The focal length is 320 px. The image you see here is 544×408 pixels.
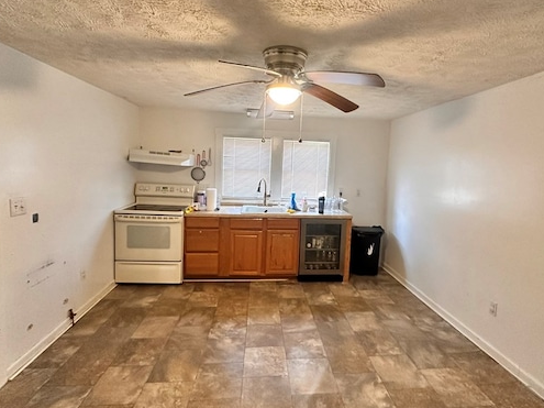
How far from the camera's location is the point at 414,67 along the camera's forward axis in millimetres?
2181

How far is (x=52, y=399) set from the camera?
2167 mm

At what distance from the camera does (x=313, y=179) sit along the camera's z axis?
4.88m

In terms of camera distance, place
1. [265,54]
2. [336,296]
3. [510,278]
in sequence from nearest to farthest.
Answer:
[265,54], [510,278], [336,296]

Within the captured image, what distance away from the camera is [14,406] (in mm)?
2114

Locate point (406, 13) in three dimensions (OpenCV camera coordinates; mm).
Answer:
(632, -895, 1412)

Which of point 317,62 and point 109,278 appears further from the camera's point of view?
point 109,278

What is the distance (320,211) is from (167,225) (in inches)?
79.2

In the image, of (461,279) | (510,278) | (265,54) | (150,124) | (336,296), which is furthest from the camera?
(150,124)

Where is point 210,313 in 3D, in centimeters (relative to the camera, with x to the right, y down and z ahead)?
(-62, 112, 335)

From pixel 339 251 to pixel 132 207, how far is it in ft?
9.32

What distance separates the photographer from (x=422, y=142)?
3824mm

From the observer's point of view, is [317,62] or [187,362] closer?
[317,62]

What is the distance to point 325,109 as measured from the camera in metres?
3.96

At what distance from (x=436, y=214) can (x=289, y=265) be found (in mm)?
1927

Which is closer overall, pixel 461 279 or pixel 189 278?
pixel 461 279

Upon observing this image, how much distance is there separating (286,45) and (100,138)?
99.5 inches

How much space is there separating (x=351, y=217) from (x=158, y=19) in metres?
3.27

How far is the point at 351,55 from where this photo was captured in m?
2.00

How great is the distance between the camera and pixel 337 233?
169 inches

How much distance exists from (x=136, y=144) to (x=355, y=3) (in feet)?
12.9

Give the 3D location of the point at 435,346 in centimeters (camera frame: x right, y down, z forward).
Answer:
(144, 125, 277)

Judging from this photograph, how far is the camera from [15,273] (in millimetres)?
2361
